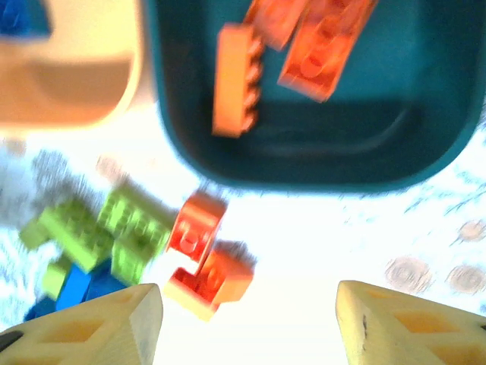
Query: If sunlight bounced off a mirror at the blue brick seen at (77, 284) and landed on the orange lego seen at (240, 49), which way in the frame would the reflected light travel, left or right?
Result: Right.
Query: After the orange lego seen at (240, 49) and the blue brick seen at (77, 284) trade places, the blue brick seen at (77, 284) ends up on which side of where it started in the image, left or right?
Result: Right.
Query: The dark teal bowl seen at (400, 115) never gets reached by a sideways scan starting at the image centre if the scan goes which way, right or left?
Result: Left.
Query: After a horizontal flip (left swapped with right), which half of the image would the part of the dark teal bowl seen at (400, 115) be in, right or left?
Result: Left.
